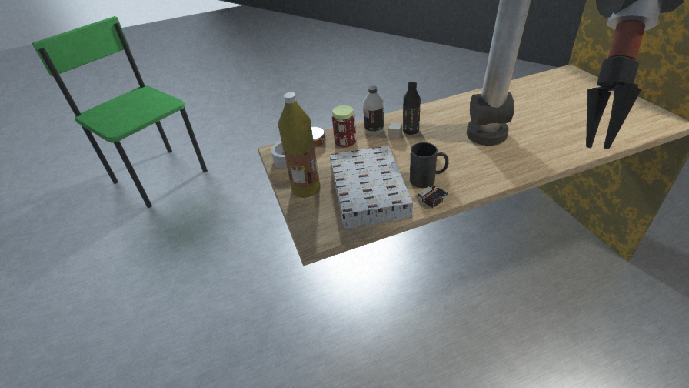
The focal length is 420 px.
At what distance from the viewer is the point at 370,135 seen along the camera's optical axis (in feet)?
4.801

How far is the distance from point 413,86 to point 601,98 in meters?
0.636

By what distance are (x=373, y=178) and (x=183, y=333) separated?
107.2 cm

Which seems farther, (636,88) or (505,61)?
(505,61)

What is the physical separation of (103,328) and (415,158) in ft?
4.856

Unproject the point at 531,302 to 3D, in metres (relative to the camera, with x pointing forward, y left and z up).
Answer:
(1.666, -0.750, -0.433)

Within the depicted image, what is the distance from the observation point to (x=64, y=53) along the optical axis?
2.054 m

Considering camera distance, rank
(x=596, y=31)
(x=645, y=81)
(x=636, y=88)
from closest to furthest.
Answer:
(x=636, y=88) → (x=645, y=81) → (x=596, y=31)

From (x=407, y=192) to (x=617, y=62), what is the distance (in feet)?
1.806

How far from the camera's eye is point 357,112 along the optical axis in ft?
9.566

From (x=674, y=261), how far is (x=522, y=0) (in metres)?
1.412

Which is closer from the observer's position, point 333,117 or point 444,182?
point 444,182

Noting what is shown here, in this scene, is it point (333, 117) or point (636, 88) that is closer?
point (636, 88)

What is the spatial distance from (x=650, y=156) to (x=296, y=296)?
1.478 m

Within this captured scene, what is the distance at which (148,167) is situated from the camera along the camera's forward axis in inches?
102.37

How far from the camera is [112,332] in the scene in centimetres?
171.0

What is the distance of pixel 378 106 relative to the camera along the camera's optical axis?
1.395 meters

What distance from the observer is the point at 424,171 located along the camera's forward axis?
118.4 cm

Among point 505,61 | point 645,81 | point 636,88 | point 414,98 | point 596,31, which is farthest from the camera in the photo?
point 596,31

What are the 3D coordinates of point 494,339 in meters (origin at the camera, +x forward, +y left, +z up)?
(1.559, -0.561, -0.544)

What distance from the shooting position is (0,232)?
2241 mm

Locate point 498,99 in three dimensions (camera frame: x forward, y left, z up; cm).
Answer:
(127.2, -47.2, 28.8)

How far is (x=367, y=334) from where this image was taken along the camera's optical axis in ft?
5.293
